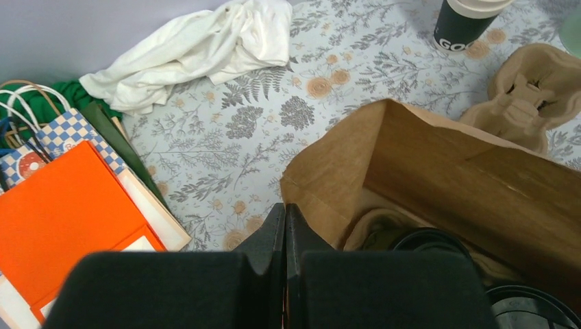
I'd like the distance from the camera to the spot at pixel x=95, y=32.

About 0.476 m

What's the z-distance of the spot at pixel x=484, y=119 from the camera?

About 0.398 m

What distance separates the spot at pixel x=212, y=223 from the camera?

About 0.463 m

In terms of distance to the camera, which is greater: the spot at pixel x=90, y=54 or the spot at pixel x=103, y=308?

The spot at pixel x=90, y=54

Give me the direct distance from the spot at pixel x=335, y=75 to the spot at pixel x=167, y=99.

About 0.305 m

